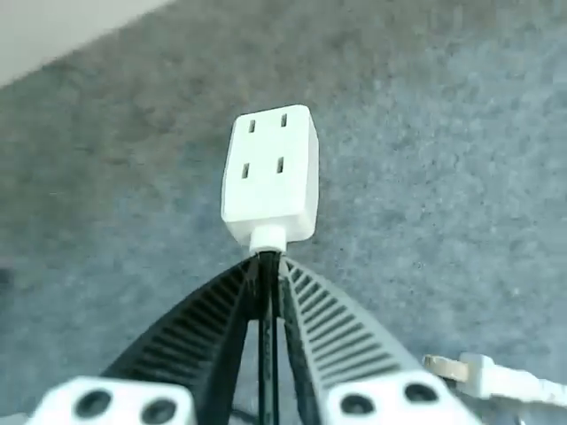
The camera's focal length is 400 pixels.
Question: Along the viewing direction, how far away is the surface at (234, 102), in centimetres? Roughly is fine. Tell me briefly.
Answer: Close to 19 centimeters.

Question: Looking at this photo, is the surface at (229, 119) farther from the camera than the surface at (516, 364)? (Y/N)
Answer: Y

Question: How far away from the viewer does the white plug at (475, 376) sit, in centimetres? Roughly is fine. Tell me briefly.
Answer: 13 centimeters, roughly.

